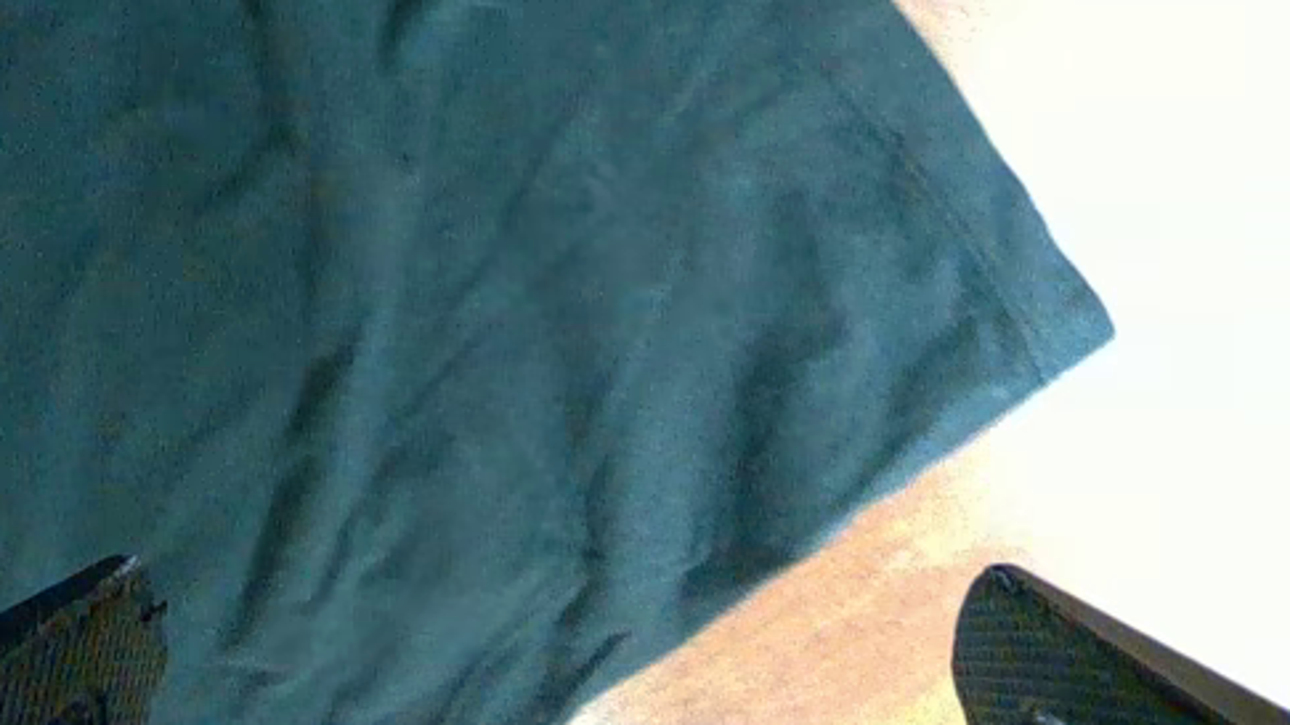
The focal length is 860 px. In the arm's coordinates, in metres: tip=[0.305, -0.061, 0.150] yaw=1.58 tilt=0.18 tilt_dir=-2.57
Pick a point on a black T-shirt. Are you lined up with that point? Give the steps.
Black T-shirt: pixel (386, 240)
Going straight down, the gripper lands at: (613, 258)
Error right in the picture ≈ -0.067 m
Error up in the picture ≈ 0.004 m
Picture right, in the arm's axes = (cos(yaw), sin(yaw)) = (cos(1.58), sin(1.58)) = (-0.009, 1.000)
Picture up, in the arm's axes = (-sin(yaw), cos(yaw)) = (-1.000, -0.009)
Move = error right × picture right + error up × picture up = -0.067 × (-0.009, 1.000) + 0.004 × (-1.000, -0.009) = (-0.003, -0.067) m
New position = tip + move = (0.305, -0.061) + (-0.003, -0.067) = (0.302, -0.128) m
Distance to move = √((-0.003)² + (-0.067)²) = 0.067 m
Lined up (within 0.02 m)? 0.067 ≥ 0.02, so no
